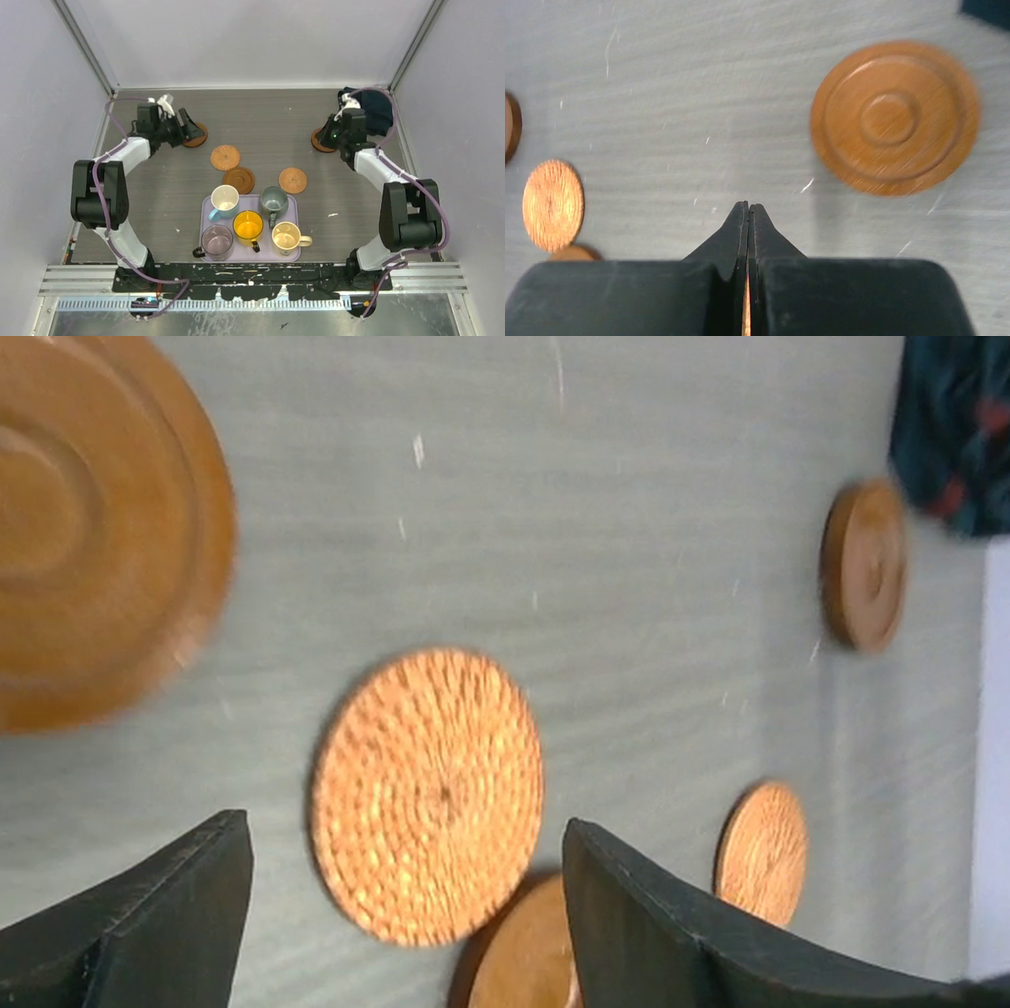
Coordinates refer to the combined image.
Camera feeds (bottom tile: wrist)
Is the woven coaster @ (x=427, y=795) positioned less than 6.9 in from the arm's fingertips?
Yep
